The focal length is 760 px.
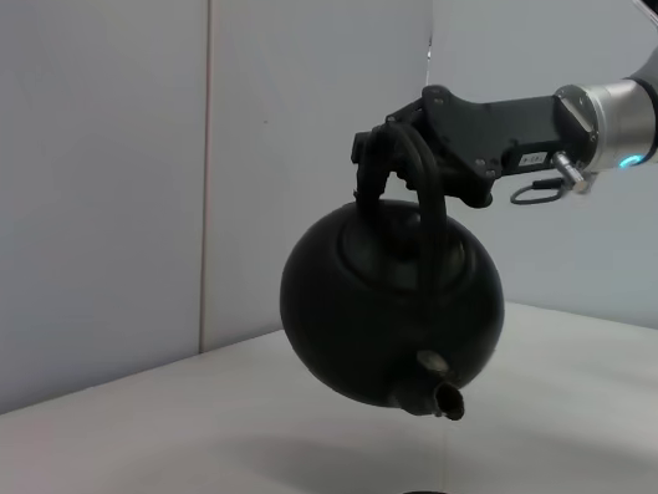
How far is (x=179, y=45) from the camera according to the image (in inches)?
24.32

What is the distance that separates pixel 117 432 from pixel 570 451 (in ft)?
0.996

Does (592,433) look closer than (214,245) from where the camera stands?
Yes

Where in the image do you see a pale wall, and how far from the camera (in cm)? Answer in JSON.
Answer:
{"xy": [72, 162], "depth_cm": 54.9}

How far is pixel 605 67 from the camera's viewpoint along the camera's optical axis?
2.844 ft

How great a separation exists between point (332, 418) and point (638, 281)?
0.492 meters

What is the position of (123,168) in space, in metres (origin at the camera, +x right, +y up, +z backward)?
(-0.159, 0.061, -0.588)

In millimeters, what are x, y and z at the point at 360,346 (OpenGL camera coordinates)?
(15, -50, -375)

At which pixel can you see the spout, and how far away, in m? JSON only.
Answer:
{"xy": [439, 397], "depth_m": 0.362}

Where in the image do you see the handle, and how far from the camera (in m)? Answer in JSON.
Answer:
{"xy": [427, 199], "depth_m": 0.363}

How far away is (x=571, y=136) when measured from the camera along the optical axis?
438 mm

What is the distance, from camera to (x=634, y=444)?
0.532 metres

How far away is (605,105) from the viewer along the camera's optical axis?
44.1 centimetres

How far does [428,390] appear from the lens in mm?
362

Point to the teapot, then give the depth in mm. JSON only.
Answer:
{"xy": [389, 307], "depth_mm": 371}

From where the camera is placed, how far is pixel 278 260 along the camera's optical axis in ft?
2.514

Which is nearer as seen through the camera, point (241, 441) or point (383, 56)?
point (241, 441)

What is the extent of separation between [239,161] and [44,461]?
328 mm

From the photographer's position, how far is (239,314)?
2.384 feet

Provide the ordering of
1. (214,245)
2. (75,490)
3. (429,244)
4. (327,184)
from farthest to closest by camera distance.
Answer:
1. (327,184)
2. (214,245)
3. (75,490)
4. (429,244)

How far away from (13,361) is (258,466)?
7.76 inches
